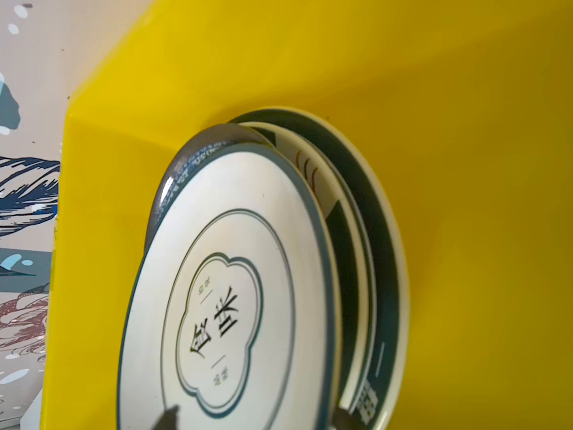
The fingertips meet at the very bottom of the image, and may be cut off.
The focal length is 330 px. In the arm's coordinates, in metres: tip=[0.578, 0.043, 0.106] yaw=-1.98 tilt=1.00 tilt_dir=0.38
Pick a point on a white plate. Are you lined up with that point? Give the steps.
White plate: at (224, 306)
Going straight down, the gripper lands at: (304, 410)
Gap right in the image ~ -0.055 m
Gap up in the image ~ 0.031 m
Image right, in the arm's axes = (cos(yaw), sin(yaw)) = (cos(-1.98), sin(-1.98)) = (-0.398, -0.917)
Image up, in the arm's axes = (-sin(yaw), cos(yaw)) = (0.917, -0.398)
Move = gap right * image right + gap up * image up = -0.055 * (-0.398, -0.917) + 0.031 * (0.917, -0.398) = (0.050, 0.038) m
Target = tip + move = (0.578, 0.043) + (0.050, 0.038) = (0.628, 0.081) m
Distance to move = sqrt(0.050**2 + 0.038**2) = 0.063 m
Lined up (within 0.02 m)? 0.063 >= 0.02, so no
